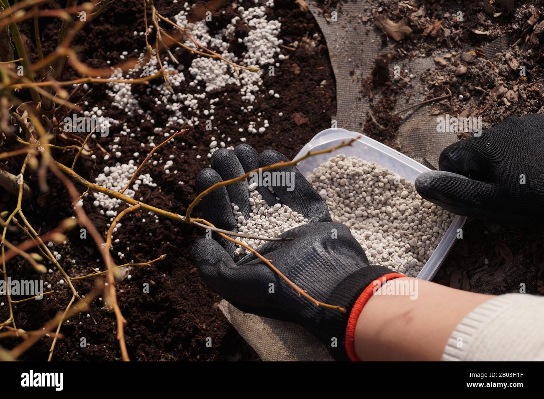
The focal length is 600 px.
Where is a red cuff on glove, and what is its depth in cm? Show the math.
Pixel: (359, 308)
Edges: (345, 350), (389, 273)
Size in the image = √((389 - 345)² + (350 - 273)²) = 89 px
Physical size ≈ 7.3 cm
Depth = focal length × physical size / size in the image = 600 × 7.3 / 89 = 49.2 cm
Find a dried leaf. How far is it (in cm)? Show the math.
Pixel: (393, 27)
Edges: (374, 19), (408, 34)
Size in the image = √((408 - 374)² + (34 - 19)²) = 37 px
Physical size ≈ 4.1 cm
Depth = focal length × physical size / size in the image = 600 × 4.1 / 37 = 66.5 cm
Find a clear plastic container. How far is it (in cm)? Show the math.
Pixel: (388, 162)
Edges: (326, 130), (453, 244)
Size in the image = √((453 - 326)² + (244 - 130)²) = 171 px
Physical size ≈ 18.0 cm
Depth = focal length × physical size / size in the image = 600 × 18.0 / 171 = 63.2 cm
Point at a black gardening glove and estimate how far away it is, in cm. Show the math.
Pixel: (295, 258)
Edges: (202, 170), (347, 320)
Size in the image = √((347 - 202)² + (320 - 170)²) = 209 px
Physical size ≈ 19.3 cm
Depth = focal length × physical size / size in the image = 600 × 19.3 / 209 = 55.4 cm
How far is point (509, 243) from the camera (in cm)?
59.5
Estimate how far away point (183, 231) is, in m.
0.638
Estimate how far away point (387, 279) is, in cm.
51.0
